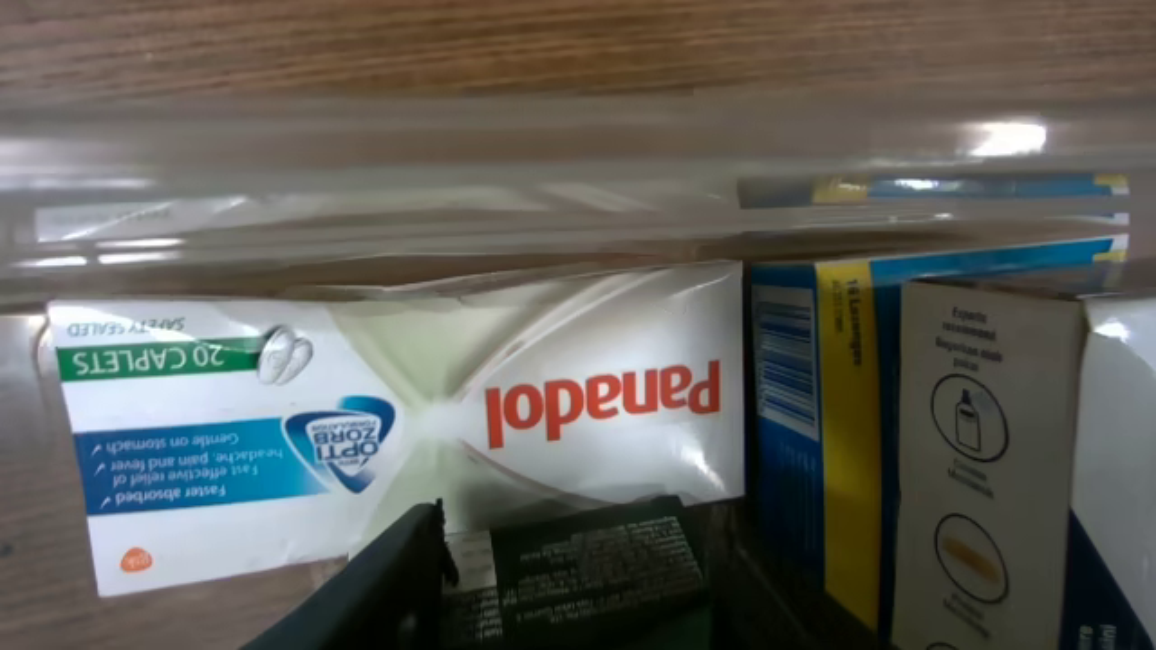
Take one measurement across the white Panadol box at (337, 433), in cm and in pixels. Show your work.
Real span ≈ 11.8 cm
Edge pixels: (77, 448), (742, 410)
Span in the image = √((742 − 77)² + (448 − 410)²) = 666 px
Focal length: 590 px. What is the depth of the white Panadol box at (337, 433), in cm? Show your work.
Depth = focal length × real span / span in the image = 590 × 11.8 / 666 = 10.5 cm
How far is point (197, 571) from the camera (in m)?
0.101
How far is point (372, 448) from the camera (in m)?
0.103
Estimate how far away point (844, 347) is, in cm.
11.4
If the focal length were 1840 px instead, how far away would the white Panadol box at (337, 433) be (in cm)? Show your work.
Depth = focal length × real span / span in the image = 1840 × 11.8 / 666 = 32.6 cm
